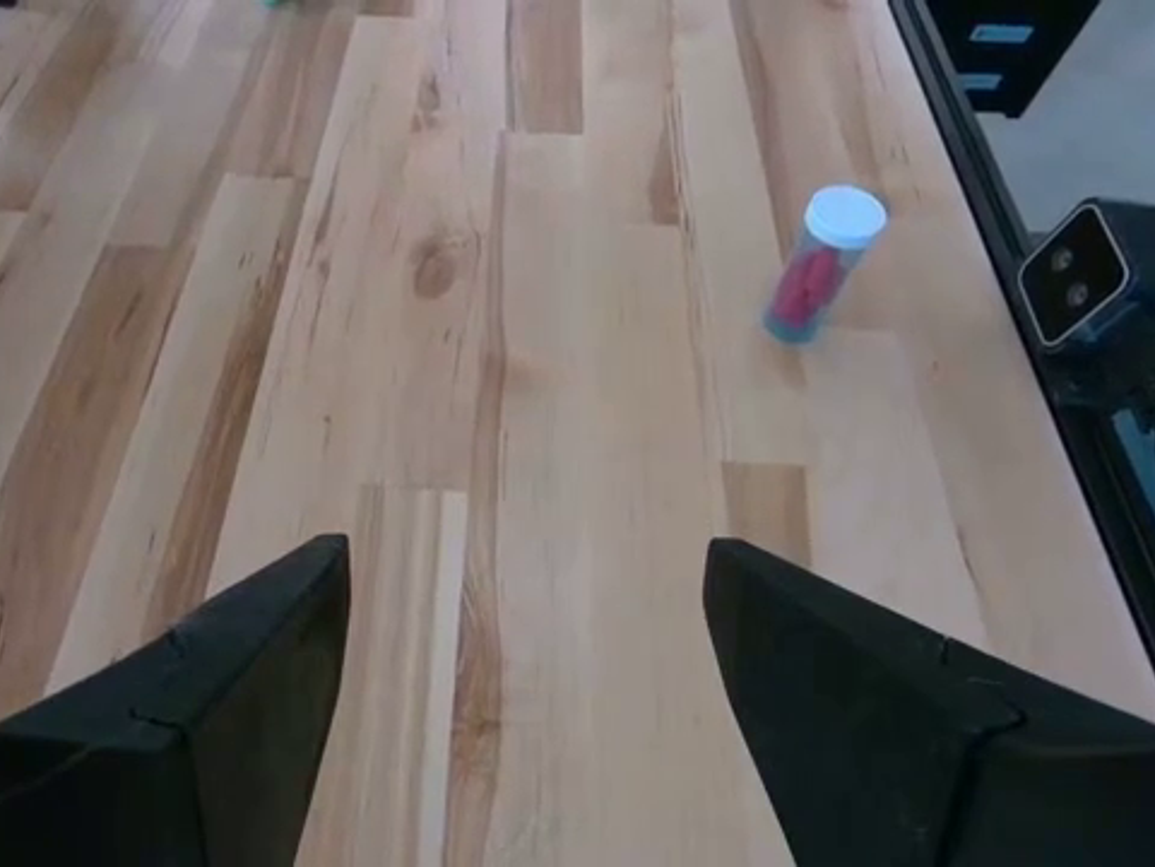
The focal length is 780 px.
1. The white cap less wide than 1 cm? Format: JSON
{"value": false}
